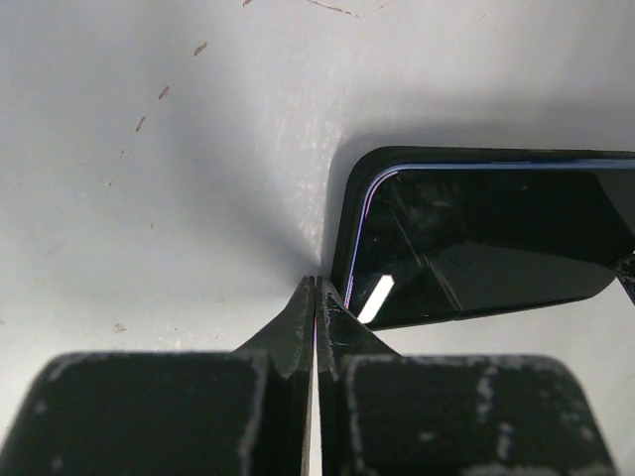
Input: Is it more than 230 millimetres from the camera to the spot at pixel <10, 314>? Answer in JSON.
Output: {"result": false}
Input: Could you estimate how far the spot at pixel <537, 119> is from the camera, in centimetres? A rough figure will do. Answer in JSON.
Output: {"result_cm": 15}
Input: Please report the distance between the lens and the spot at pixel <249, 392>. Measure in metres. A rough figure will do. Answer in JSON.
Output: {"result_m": 0.03}
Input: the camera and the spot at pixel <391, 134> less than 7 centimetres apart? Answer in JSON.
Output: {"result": false}
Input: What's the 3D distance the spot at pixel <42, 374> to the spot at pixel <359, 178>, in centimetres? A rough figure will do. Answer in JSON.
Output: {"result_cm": 11}
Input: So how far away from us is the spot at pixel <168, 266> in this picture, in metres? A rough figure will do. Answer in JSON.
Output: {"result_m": 0.13}
